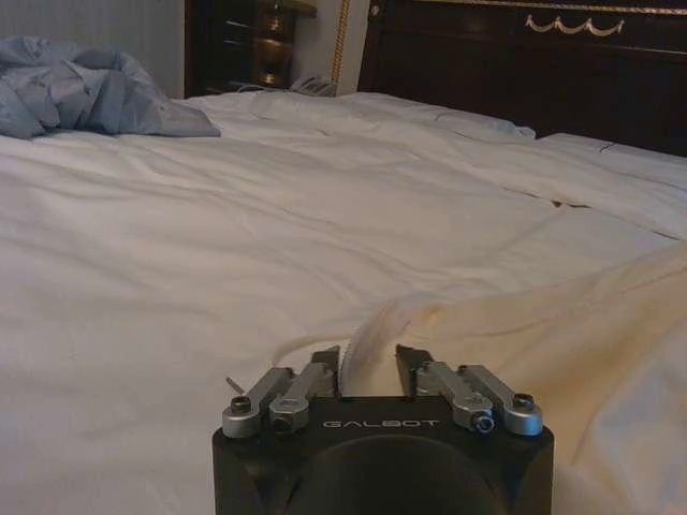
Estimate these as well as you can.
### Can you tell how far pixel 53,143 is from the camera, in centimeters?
55.5 centimeters

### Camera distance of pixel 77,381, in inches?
7.7 inches

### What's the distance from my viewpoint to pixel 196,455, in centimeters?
17.9 centimeters

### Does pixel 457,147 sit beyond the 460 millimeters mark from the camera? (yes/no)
yes

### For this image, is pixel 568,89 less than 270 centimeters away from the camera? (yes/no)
yes

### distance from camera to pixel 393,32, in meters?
2.041 meters

